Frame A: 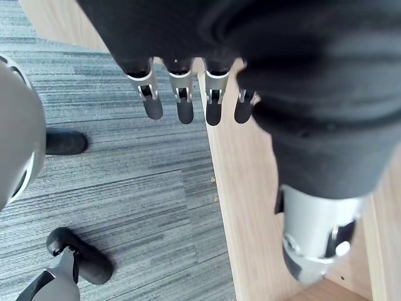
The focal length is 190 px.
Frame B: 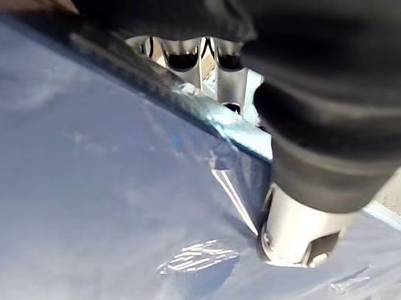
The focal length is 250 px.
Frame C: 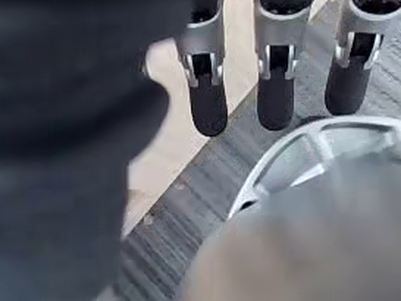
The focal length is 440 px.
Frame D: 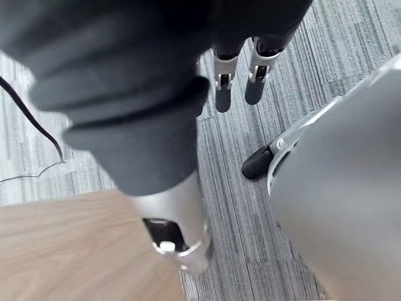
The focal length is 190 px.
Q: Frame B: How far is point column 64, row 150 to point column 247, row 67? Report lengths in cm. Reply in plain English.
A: approx 5.6 centimetres
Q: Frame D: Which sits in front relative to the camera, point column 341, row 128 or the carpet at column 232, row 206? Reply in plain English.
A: Should be point column 341, row 128.
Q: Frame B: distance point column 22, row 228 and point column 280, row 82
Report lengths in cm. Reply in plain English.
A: Straight line: 9.2 centimetres.
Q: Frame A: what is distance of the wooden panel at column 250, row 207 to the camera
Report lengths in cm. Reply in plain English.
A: About 63.2 centimetres from the camera.
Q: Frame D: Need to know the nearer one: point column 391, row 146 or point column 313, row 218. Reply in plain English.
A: Looks like point column 391, row 146.
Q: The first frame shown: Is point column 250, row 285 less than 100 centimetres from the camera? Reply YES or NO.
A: YES
